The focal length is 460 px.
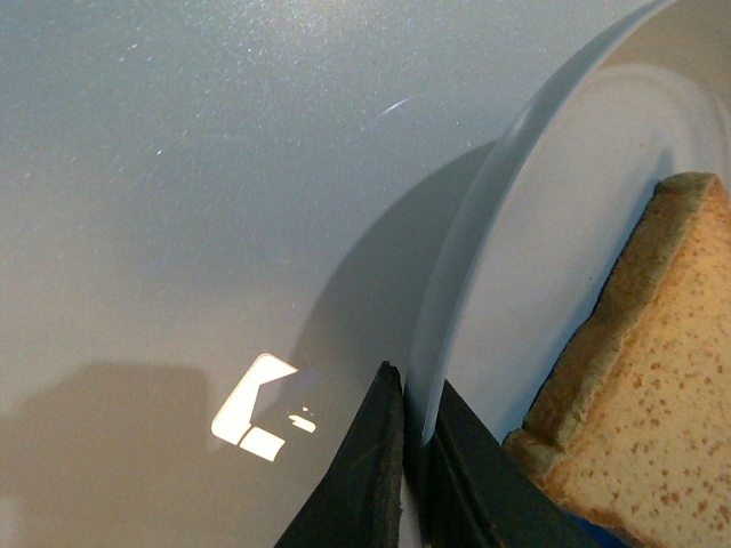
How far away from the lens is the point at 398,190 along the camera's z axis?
5.87 inches

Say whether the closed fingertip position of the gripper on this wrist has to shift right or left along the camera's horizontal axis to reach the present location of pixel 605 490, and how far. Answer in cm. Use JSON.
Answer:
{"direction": "right", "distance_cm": 5.5}

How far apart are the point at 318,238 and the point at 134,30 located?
0.245ft

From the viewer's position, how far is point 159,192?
5.07 inches

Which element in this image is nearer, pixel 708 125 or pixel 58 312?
pixel 58 312

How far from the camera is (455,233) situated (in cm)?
8.2

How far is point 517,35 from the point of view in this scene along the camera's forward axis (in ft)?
0.507

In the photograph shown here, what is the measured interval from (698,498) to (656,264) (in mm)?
69

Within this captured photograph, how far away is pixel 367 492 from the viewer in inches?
2.57

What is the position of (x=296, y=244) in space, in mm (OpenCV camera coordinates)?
(-21, -11, 142)

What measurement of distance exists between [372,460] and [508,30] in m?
0.148

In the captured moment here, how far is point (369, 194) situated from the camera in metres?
0.146

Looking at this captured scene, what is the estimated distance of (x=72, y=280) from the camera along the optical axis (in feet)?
0.407

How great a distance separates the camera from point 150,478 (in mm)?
142

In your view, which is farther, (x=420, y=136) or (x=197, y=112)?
(x=420, y=136)

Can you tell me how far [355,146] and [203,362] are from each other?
8.2 cm

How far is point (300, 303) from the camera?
14.6 centimetres

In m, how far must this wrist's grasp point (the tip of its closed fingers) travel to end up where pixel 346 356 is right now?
0.055

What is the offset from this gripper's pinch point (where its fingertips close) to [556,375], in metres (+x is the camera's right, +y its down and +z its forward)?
(0.048, 0.007, 0.032)

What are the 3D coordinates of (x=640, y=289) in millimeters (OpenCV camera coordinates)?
(79, 3, 130)

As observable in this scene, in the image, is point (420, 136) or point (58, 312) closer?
point (58, 312)

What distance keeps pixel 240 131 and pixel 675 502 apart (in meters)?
0.164

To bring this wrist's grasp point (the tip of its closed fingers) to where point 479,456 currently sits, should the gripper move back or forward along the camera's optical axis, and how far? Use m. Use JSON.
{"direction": "back", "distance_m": 0.030}

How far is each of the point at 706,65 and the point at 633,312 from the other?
7.5 cm

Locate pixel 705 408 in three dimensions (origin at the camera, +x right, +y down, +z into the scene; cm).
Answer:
(10.0, 3.8, 13.2)
